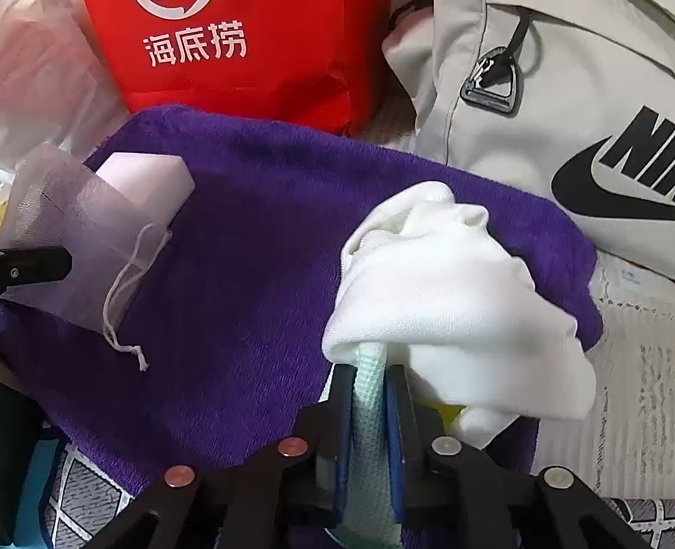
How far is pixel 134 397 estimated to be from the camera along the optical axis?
6.26 inches

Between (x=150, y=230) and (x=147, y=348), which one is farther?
(x=150, y=230)

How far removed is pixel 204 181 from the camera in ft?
0.788

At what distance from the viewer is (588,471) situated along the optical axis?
125 mm

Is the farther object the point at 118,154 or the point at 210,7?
the point at 118,154

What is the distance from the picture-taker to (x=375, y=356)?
0.110m

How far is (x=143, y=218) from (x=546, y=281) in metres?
0.221

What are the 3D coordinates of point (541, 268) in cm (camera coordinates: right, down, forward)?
(9.6, -0.3, 15.4)

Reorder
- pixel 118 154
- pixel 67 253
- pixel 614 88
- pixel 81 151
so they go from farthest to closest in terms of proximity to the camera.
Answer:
1. pixel 81 151
2. pixel 118 154
3. pixel 67 253
4. pixel 614 88

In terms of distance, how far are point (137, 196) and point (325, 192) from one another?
0.120 meters

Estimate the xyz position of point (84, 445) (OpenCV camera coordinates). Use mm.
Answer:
(-134, 87, 141)

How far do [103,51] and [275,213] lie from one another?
0.232m

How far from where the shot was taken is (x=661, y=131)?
123 mm

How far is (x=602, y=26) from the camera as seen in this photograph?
0.382ft

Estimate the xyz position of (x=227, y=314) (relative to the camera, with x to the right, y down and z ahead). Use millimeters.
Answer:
(-58, 20, 183)

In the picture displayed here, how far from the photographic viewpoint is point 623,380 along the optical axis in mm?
146

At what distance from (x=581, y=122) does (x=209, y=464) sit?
0.244m

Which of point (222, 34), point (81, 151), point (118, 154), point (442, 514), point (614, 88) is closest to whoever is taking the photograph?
point (442, 514)

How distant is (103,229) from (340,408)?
17.7cm

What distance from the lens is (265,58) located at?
0.203m

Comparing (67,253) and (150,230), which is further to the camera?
(150,230)

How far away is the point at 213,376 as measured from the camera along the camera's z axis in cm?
16.4

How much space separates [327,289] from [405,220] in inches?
2.64
